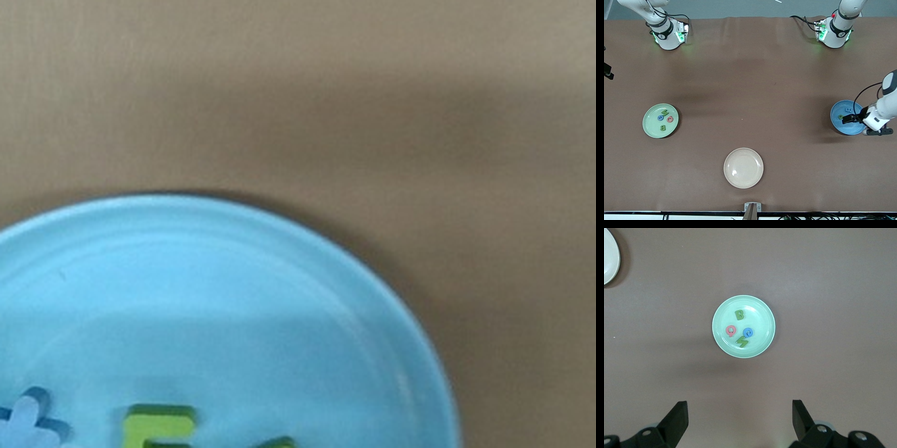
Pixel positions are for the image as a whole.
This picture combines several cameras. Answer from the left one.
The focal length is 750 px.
What's the distance to the spot at pixel (x=229, y=147) from the camera position? 10.1 inches
Along the viewing direction, how far away is the spot at pixel (x=224, y=247)? 10.0 inches
20 inches — is the spot at pixel (x=61, y=50) closer than that to the camera? yep
Checking: how far is the blue cross-shaped letter at (x=17, y=430) from my camera right now? 10.3 inches
depth of the spot at pixel (x=76, y=37) 9.6 inches
How far away from the viewer does the spot at pixel (x=94, y=154) sit? 10.0 inches
the depth at the spot at pixel (x=408, y=199)? 10.4 inches
